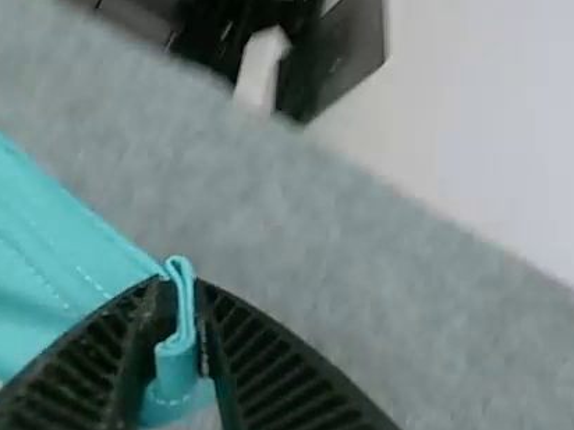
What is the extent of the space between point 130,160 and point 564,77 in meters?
0.57

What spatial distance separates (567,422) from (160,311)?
0.39 meters

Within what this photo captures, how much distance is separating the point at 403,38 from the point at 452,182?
0.36 metres

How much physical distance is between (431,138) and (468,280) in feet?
1.58

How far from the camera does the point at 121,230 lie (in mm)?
313

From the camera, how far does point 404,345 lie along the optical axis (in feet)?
1.26

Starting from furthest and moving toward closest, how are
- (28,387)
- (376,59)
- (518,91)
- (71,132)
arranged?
(376,59) → (518,91) → (71,132) → (28,387)

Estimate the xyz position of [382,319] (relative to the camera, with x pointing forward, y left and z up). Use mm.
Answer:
(382, -56, -62)

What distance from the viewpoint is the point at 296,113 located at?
1.20m

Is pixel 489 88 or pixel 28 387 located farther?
pixel 489 88

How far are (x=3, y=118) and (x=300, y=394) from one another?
0.26 meters

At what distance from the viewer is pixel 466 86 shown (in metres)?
0.87

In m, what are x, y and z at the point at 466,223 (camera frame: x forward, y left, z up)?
(0.756, -0.206, -0.010)

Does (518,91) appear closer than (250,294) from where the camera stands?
No

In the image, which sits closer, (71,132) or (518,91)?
(71,132)

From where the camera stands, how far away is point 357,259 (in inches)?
15.36

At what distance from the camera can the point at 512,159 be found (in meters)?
0.74

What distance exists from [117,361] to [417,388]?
0.30m

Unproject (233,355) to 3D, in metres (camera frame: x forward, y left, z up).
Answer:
(0.110, 0.009, -0.025)

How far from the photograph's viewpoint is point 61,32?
34.4cm

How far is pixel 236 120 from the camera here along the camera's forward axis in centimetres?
38.3

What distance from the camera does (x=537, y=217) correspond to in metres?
0.68

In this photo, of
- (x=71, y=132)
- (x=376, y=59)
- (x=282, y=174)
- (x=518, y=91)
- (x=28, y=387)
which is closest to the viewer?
(x=28, y=387)
